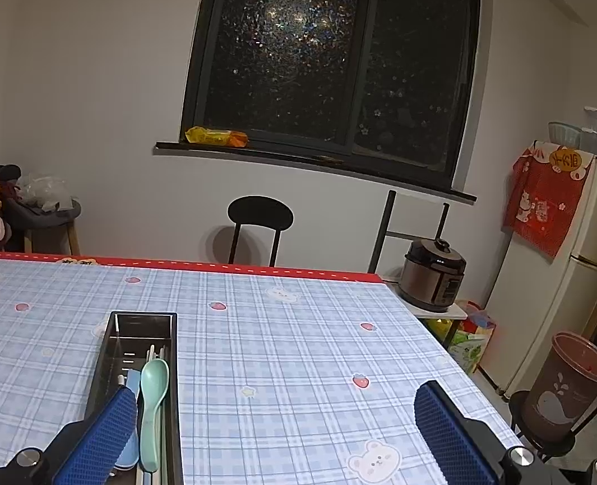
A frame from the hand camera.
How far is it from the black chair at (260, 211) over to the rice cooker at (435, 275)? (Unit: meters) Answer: 0.753 meters
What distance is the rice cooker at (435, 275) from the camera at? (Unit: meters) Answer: Looks like 1.351 meters.
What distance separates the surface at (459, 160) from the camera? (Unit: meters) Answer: Maybe 1.734 meters.
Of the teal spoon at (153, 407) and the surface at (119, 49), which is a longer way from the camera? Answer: Farther: the surface at (119, 49)
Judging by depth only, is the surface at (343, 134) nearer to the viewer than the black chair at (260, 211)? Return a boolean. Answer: false
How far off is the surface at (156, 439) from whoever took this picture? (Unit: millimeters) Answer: Estimated at 276 millimeters.
